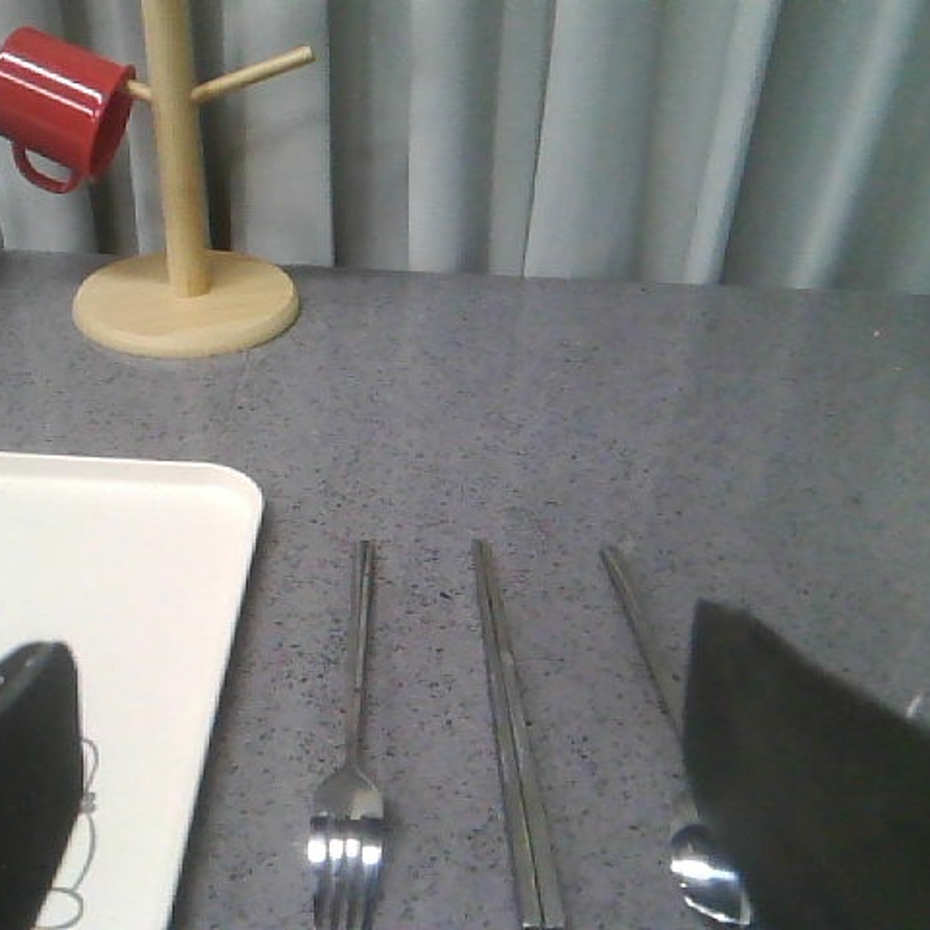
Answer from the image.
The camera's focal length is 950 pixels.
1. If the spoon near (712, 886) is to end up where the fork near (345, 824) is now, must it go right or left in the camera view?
left
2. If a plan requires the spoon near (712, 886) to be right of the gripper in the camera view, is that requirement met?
yes
